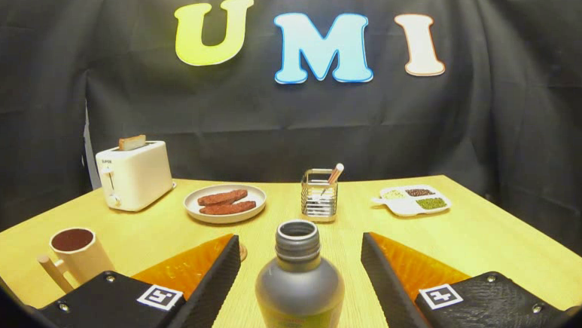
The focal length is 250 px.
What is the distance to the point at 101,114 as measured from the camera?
89.9cm

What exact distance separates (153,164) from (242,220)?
0.328m

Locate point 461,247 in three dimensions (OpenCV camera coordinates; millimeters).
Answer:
(282, 172, 321)

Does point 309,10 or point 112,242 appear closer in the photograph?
point 112,242

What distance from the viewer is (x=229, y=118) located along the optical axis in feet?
2.644

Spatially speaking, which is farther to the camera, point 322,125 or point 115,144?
point 115,144

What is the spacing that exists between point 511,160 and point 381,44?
23.74 inches

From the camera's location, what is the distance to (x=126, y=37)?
79.2 centimetres

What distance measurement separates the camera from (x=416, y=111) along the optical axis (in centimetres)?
70.0

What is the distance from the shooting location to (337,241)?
404mm

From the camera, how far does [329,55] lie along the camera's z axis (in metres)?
0.709

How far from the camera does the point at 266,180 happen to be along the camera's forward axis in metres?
0.833

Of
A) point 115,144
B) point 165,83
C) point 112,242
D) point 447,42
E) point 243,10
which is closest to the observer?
point 112,242

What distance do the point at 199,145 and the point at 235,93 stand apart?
9.86 inches

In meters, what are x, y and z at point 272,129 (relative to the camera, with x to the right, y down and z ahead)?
(-0.062, -0.128, 0.791)

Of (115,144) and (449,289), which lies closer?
(449,289)

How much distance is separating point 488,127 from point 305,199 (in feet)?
2.198

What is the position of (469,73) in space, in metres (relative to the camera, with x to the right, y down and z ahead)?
(0.621, -0.344, 0.636)

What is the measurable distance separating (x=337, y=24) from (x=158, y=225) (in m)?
0.835

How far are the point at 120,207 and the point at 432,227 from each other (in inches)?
27.69

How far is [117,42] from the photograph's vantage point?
80.4 cm

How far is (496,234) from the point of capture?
1.052 feet

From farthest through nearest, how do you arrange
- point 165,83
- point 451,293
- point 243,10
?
1. point 165,83
2. point 243,10
3. point 451,293
